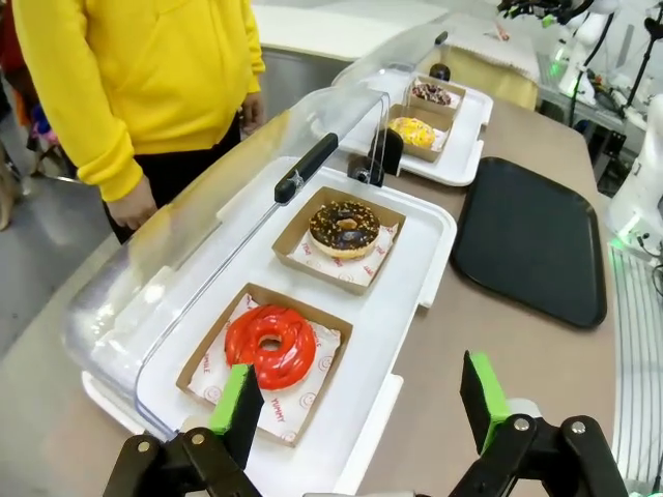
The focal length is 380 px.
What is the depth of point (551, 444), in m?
0.084
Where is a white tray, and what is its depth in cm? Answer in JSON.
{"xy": [454, 170], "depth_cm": 64.2}
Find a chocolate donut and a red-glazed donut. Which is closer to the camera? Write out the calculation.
Chocolate donut: at (344, 228), depth ≈ 49.6 cm
Red-glazed donut: at (284, 367), depth ≈ 34.5 cm
Compare the depths: 34.5 < 49.6
Closer to the camera: red-glazed donut
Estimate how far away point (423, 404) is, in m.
0.366
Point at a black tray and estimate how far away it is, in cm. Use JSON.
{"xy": [528, 240], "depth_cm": 54.7}
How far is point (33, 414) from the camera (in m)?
1.112
